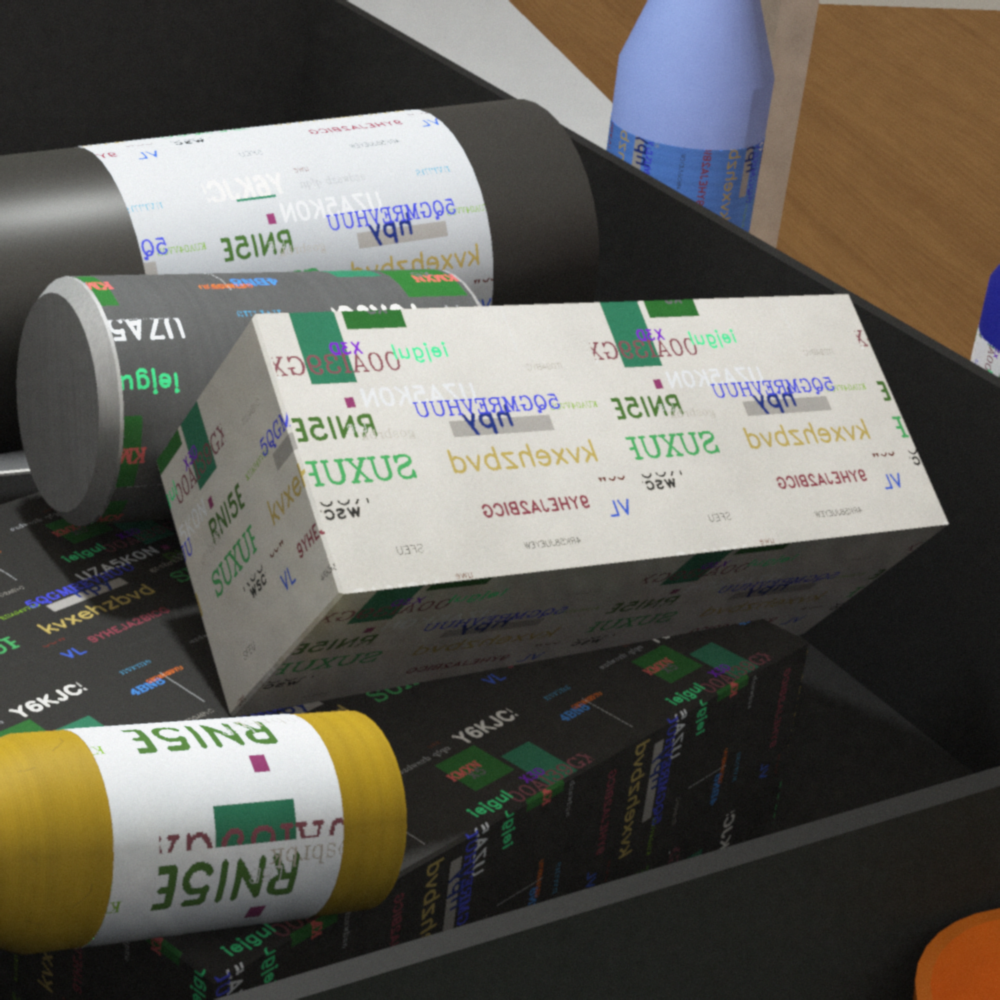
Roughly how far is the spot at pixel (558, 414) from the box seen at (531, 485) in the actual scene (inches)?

0.9

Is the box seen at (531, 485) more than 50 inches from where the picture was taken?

no

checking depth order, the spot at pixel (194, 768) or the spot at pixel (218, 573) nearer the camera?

spot at pixel (194, 768)

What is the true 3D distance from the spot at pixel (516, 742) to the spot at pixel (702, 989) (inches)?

5.0

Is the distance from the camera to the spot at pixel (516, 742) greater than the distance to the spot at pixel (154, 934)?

yes

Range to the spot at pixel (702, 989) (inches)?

15.8

